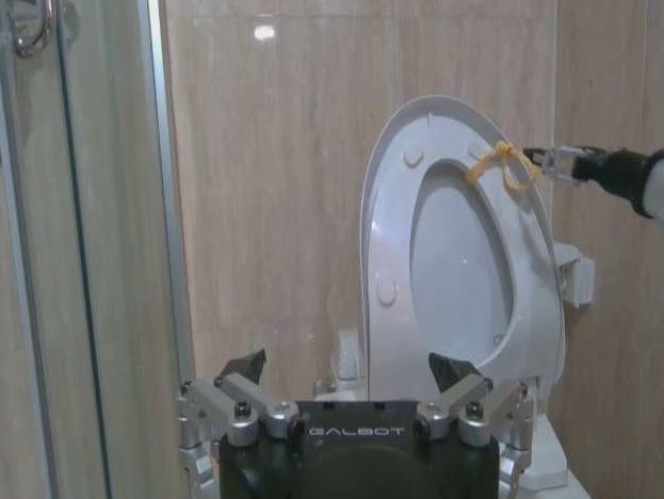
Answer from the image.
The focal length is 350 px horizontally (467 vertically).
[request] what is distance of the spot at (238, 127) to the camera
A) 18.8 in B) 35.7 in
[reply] B)
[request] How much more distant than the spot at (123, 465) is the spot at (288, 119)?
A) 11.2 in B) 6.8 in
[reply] A)
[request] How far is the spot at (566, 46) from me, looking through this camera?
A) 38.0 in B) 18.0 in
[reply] A)
